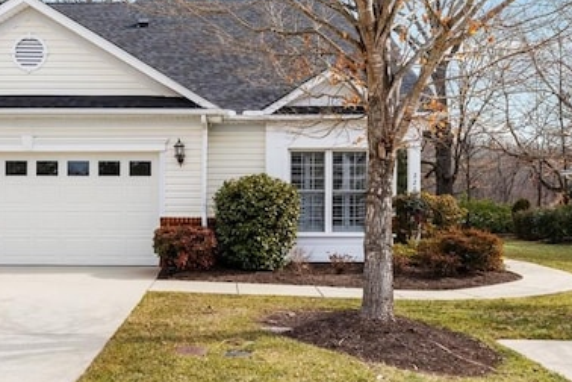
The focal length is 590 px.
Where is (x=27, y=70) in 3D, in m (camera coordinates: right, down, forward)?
(-5.45, -2.55, 12.19)

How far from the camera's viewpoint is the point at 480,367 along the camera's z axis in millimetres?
5519

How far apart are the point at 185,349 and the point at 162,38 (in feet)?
39.0

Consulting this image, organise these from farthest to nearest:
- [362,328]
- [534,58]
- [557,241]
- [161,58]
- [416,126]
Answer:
[557,241] > [161,58] > [416,126] > [534,58] > [362,328]

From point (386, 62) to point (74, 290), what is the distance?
5.85 m

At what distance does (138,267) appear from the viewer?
12.3 metres

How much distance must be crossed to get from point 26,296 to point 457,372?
6220mm

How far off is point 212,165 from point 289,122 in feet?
6.35

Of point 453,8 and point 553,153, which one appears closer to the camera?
point 453,8

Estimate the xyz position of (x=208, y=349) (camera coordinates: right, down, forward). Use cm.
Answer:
(-76, 154, 564)

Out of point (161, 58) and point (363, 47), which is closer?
point (363, 47)

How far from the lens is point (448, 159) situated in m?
26.1

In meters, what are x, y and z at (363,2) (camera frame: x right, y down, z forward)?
(0.77, -1.91, 6.29)

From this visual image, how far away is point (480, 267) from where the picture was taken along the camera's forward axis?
12.2 metres

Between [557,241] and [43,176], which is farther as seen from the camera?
[557,241]

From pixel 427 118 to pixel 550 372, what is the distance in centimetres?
483

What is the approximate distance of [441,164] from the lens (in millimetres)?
25936

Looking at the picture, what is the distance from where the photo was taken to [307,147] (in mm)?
13185

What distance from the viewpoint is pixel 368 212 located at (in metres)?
6.59

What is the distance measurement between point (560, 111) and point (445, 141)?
239 inches

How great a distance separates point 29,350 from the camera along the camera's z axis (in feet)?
18.1

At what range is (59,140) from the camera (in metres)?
12.0

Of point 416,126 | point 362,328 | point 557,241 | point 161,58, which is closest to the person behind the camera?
point 362,328
